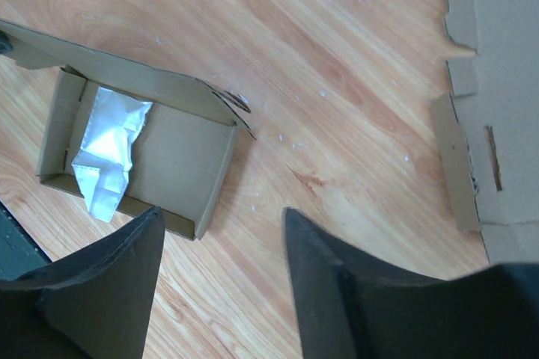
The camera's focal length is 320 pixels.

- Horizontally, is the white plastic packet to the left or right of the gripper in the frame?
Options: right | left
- left
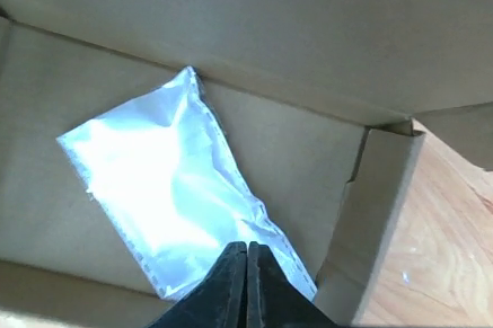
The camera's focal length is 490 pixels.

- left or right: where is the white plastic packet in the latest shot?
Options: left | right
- left
